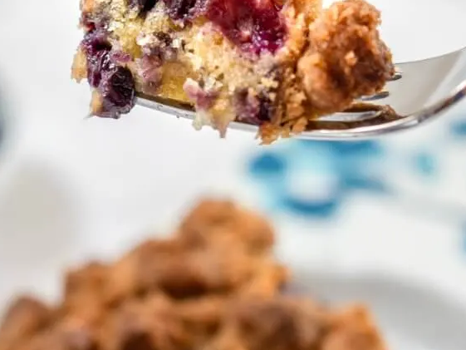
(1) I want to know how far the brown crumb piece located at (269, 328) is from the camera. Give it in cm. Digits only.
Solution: 28.4
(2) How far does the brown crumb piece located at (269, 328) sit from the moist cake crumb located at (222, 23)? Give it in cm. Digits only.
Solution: 7.8
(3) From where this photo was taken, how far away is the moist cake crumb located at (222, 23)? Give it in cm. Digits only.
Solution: 22.9
